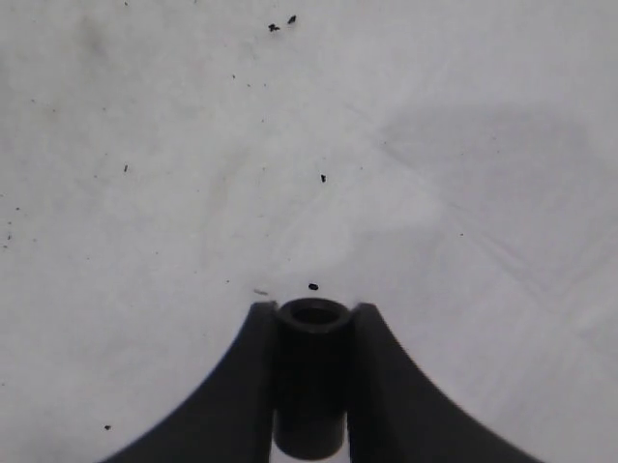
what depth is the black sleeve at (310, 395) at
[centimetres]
approx. 10.8 centimetres
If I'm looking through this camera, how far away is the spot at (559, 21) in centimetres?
approx. 23.5 centimetres
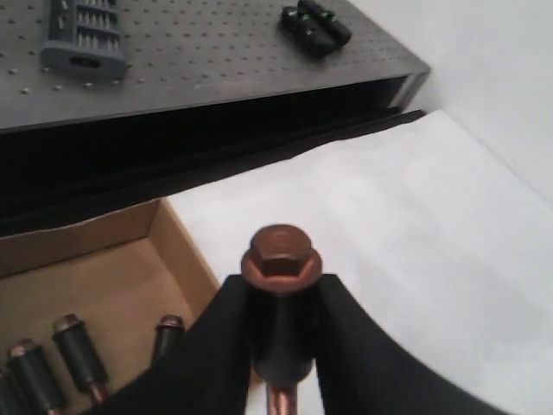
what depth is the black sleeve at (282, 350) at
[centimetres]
approx. 10.9 centimetres
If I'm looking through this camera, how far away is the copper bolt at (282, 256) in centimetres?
approx. 9.9 centimetres
